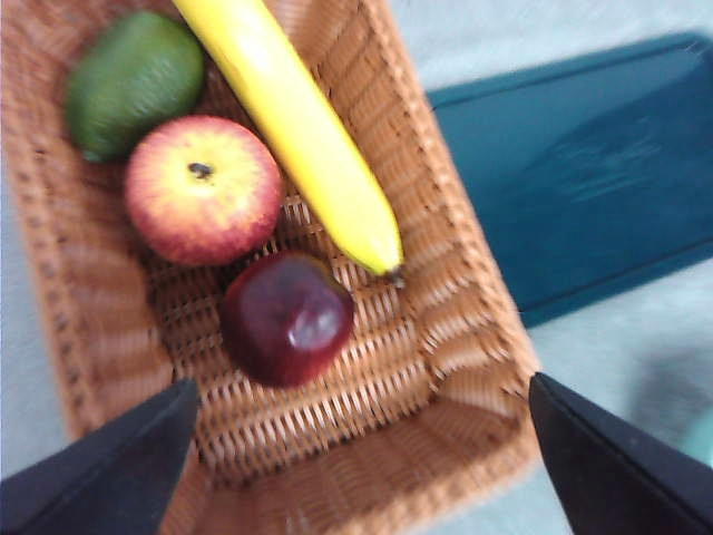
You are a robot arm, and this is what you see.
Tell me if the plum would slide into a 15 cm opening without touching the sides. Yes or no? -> yes
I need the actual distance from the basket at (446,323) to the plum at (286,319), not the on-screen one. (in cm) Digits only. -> 8.9
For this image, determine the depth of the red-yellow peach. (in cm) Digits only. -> 22.0
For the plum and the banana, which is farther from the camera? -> banana
